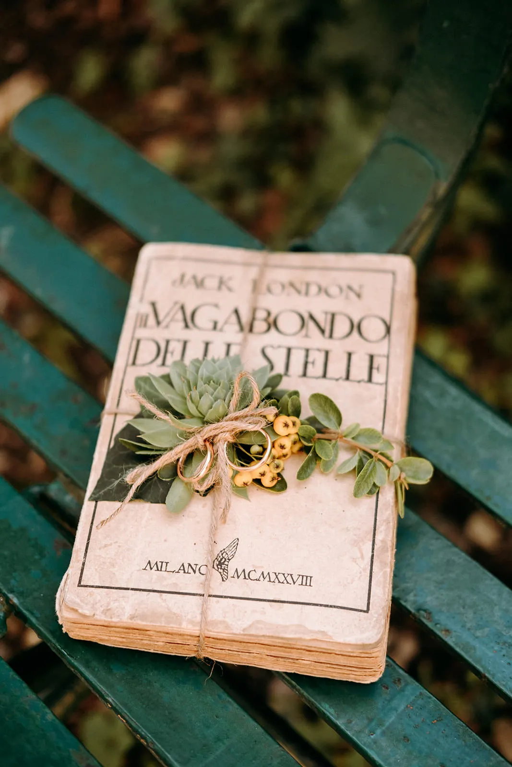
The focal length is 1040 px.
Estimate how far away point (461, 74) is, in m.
0.480
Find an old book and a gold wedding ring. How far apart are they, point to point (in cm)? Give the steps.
Old book: pixel (266, 538), depth ~ 41.2 cm
Gold wedding ring: pixel (254, 465), depth ~ 40.5 cm
Offset across the image ~ 3.0 cm
Depth offset = 41.2 - 40.5 = 0.7 cm
Distance = sqrt(offset across the image**2 + depth offset**2) = sqrt(3.0**2 + 0.7**2) = 3.1 cm
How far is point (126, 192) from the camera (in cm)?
53.8
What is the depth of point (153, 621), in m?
0.403
